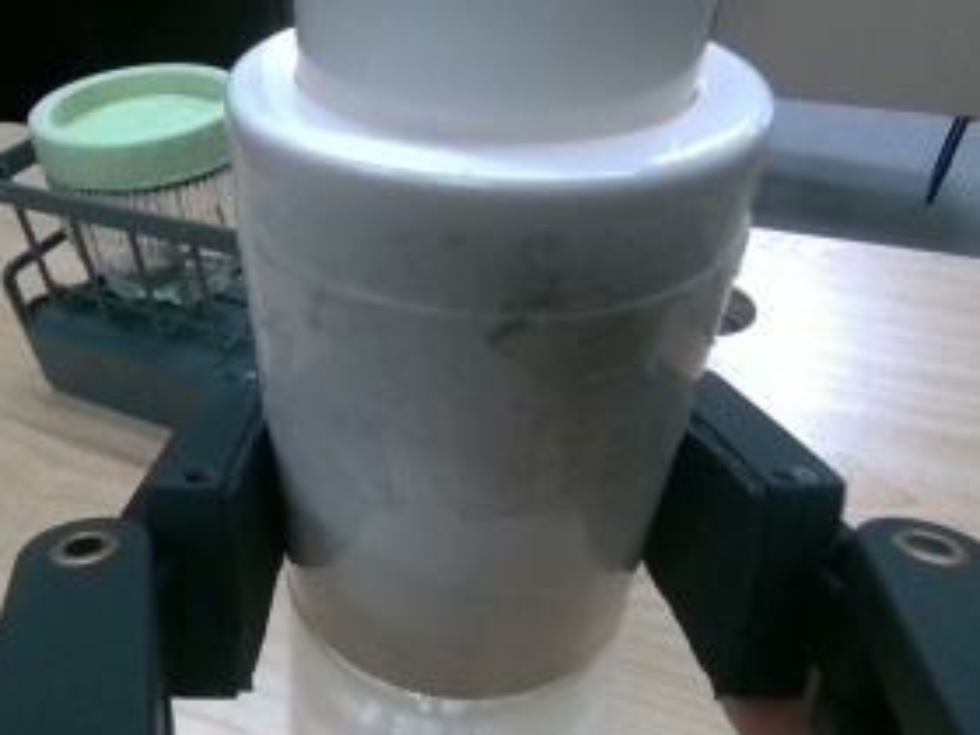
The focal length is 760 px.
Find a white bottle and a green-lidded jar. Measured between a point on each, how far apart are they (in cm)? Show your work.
White bottle: pixel (502, 124), depth ~ 5.1 cm
Green-lidded jar: pixel (131, 138), depth ~ 24.8 cm
Gap in the image plane ~ 10.9 cm
Depth gap = 24.8 - 5.1 = 19.7 cm
Distance = sqrt(gap in the image plane**2 + depth gap**2) = sqrt(10.9**2 + 19.7**2) = 22.5 cm
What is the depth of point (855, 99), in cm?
134.3
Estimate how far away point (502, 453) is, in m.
0.06
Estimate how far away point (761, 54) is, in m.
1.34
